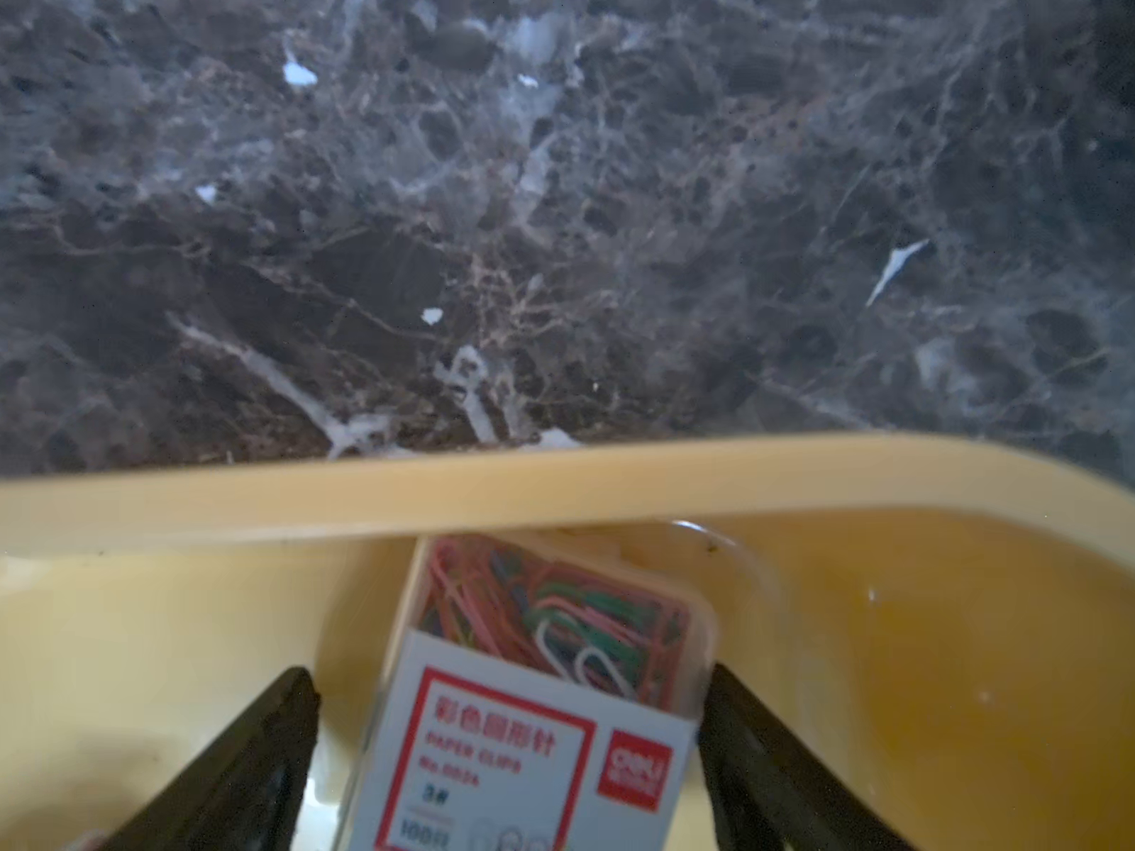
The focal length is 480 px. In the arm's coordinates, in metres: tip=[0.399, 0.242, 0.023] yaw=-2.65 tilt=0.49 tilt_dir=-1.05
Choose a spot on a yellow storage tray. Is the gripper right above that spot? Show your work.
Yellow storage tray: pixel (60, 625)
Spot straight below the gripper: (508, 694)
Offset right in the image: about -0.094 m
Offset up in the image: about 0.011 m
Image right, in the arm's axes = (cos(yaw), sin(yaw)) = (cos(-2.65), sin(-2.65)) = (-0.882, -0.472)
Image up, in the arm's axes = (-sin(yaw), cos(yaw)) = (0.472, -0.882)
Move = offset right * image right + offset up * image up = -0.094 * (-0.882, -0.472) + 0.011 * (0.472, -0.882) = (0.088, 0.035) m
Target = tip + move = (0.399, 0.242) + (0.088, 0.035) = (0.487, 0.277) m
Length of the move = sqrt(0.088^2 + 0.035^2) = 0.095 m
Lined up (within 0.02 m)? 0.095 >= 0.02, so no
